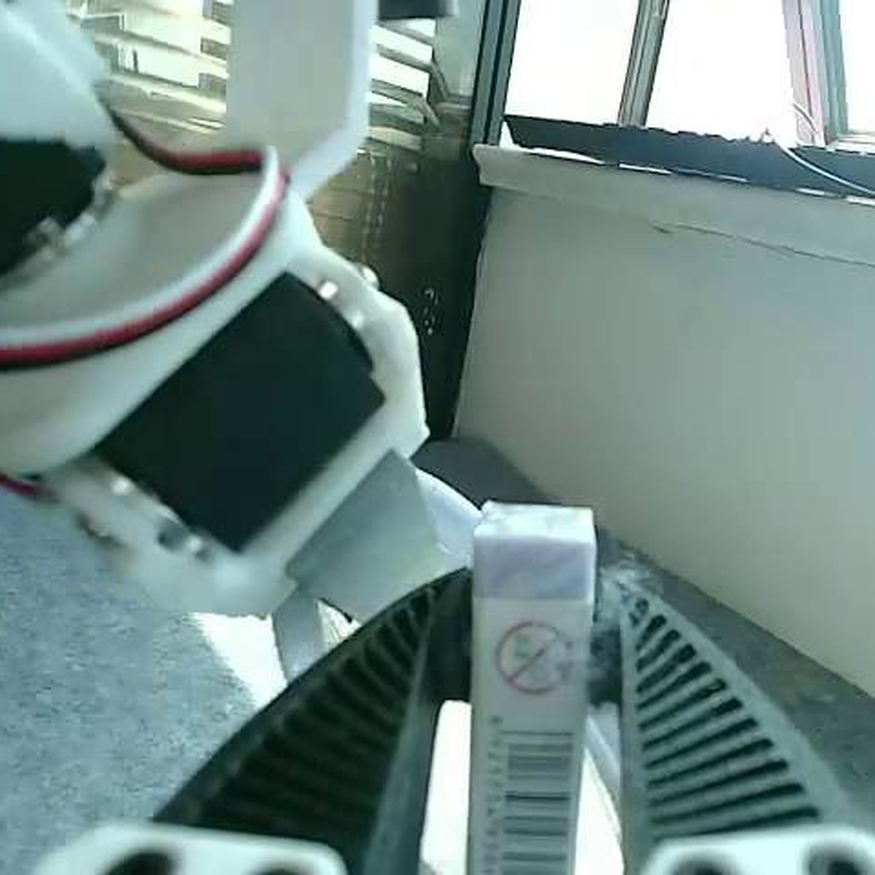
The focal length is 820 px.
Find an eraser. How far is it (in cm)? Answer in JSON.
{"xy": [535, 731], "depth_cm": 11.8}
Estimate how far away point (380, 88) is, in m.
0.676
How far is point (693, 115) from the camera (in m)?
0.856
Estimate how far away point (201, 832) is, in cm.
7.5
